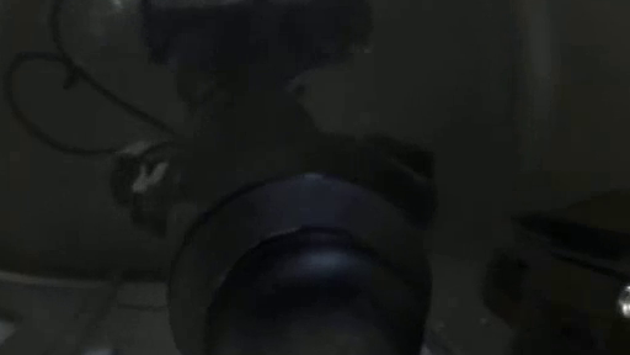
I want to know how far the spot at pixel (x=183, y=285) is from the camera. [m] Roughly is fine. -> 0.20m.
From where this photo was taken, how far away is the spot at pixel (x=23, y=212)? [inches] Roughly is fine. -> 13in.
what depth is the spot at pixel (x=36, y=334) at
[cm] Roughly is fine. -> 33cm.
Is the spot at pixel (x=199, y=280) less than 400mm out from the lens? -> Yep.
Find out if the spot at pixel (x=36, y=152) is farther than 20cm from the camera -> Yep.
